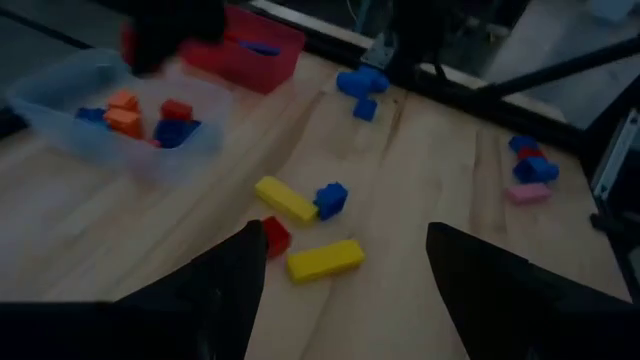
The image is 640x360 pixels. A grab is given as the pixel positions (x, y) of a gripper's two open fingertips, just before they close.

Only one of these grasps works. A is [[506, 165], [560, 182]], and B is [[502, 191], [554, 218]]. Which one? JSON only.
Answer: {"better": "A", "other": "slips"}

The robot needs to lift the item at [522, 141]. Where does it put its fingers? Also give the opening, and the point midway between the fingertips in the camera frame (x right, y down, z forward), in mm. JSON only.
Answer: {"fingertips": [[508, 163], [559, 186]], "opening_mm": 81, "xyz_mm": [333, -13, 505]}

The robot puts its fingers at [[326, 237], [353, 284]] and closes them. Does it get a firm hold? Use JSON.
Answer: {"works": true}

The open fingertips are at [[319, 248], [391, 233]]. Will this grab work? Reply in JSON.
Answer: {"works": false, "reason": "finger_hits_object"}

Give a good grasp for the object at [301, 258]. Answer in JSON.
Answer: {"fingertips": [[315, 244], [333, 285]]}

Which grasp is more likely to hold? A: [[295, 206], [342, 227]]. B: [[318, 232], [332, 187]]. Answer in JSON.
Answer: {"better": "B", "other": "slips"}

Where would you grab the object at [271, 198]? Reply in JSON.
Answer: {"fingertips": [[299, 234], [310, 192]]}

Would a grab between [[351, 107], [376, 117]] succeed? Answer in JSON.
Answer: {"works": true}

